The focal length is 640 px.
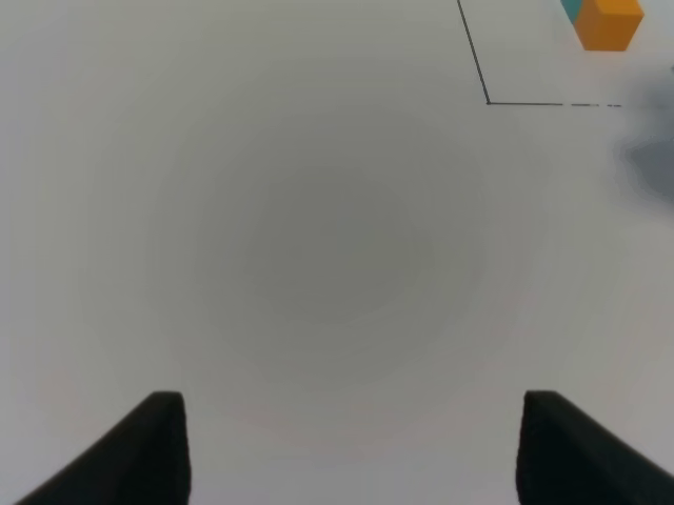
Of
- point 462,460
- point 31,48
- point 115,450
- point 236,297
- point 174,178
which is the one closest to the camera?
point 115,450

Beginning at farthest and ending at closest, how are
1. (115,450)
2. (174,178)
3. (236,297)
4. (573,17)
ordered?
(573,17)
(174,178)
(236,297)
(115,450)

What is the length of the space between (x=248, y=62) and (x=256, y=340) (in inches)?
8.95

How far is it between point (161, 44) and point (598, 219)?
32.6 centimetres

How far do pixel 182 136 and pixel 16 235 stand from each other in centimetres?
11.7

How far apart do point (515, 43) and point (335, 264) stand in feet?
0.846

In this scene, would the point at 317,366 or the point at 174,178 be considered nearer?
the point at 317,366

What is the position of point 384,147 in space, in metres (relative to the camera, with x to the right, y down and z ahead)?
(0.028, -0.072, 0.424)

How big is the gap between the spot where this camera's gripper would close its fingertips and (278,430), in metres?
0.192

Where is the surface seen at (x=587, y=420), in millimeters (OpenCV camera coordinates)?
(40, 27, 107)

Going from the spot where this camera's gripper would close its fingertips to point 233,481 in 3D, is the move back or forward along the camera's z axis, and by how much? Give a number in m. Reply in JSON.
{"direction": "forward", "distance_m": 0.166}

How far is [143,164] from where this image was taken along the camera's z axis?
15.73 inches

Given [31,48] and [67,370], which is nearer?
[67,370]

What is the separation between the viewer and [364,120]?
0.439 meters

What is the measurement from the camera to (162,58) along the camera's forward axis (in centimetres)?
45.9

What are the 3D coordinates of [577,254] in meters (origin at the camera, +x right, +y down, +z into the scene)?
(0.140, -0.001, 0.384)

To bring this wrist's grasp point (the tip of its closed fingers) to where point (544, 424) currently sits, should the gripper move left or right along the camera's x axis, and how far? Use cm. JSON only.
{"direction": "right", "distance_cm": 3.1}

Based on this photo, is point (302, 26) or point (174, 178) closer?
point (174, 178)

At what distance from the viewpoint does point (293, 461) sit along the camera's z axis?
0.297m

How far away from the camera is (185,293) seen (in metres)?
0.347

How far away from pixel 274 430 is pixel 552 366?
0.486ft

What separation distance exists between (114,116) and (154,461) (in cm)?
36.5

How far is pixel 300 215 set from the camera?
385 mm

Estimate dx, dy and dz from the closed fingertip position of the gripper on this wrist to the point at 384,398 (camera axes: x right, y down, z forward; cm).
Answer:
(1.8, 4.1, 19.6)

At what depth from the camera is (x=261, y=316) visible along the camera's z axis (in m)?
0.342

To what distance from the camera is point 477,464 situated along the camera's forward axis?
0.995ft

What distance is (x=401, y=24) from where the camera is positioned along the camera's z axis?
50.4 cm
